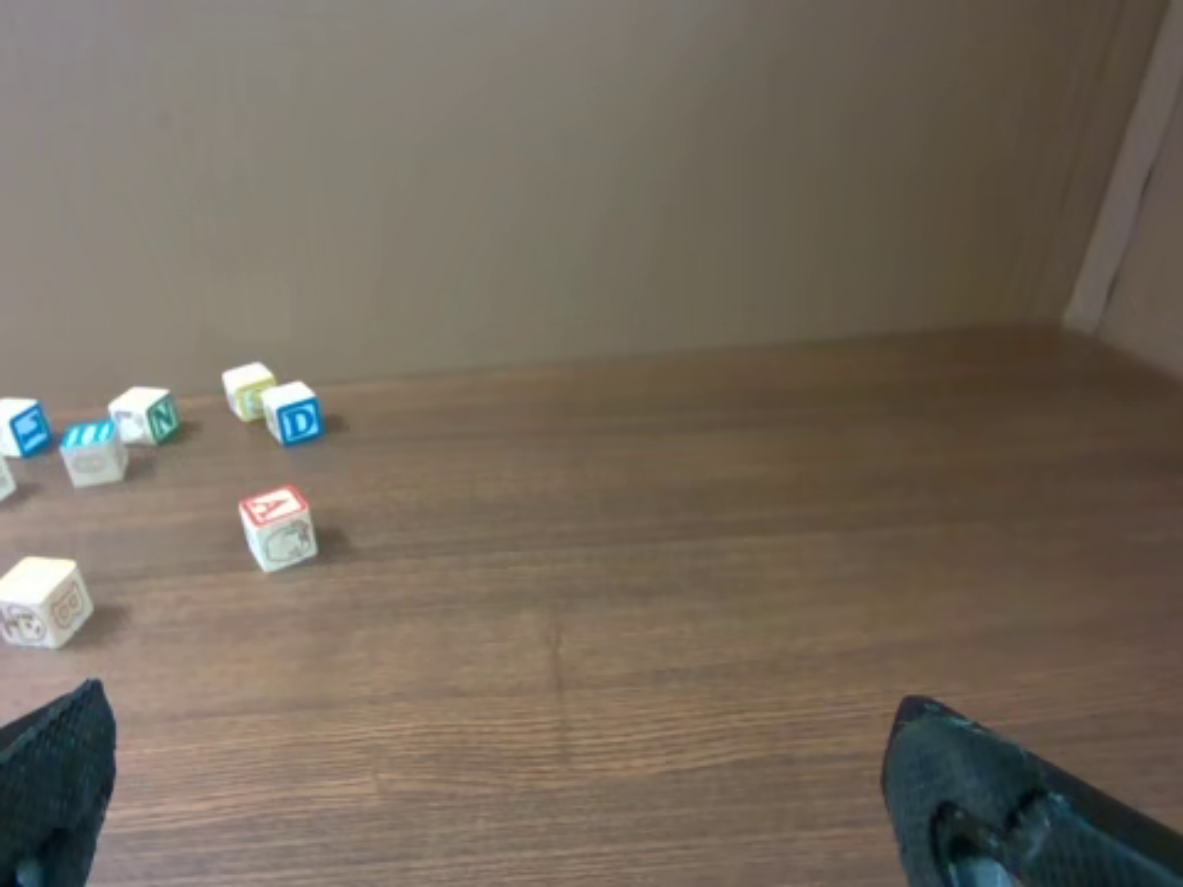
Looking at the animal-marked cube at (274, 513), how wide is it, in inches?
It measures about 1.3 in.

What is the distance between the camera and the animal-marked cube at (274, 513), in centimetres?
Somewhere near 42.1 cm.

